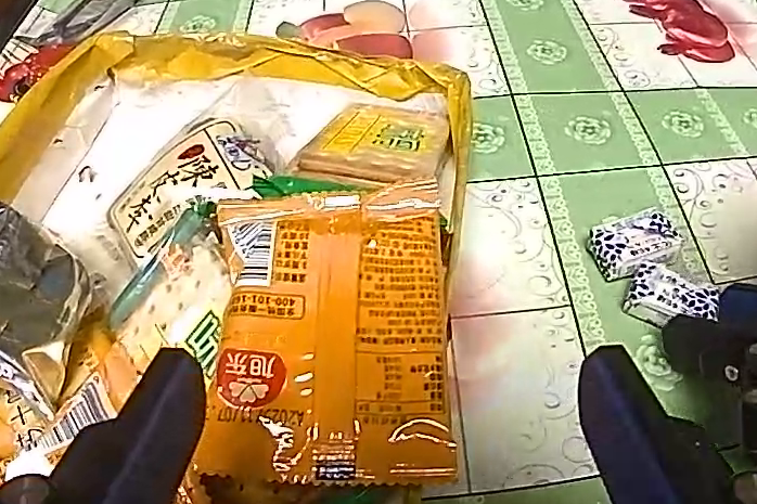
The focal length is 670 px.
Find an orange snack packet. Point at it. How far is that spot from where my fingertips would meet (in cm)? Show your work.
Where the fingertips would meet: at (387, 356), depth ≈ 13.1 cm
Orange snack packet: at (329, 384), depth ≈ 15.9 cm
Ahead = object depth - fingertip depth = 15.9 - 13.1 = 2.8 cm
Right of the fingertips ≈ -1.4 cm
Down from the fingertips ≈ 1.5 cm
Total distance = sqrt(ahead^2 + right^2 + down^2) = sqrt(2.8^2 + (-1.4)^2 + 1.5^2) = 3.5 cm
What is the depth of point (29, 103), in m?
0.262
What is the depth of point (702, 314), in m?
0.217
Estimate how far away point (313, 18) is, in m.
0.394
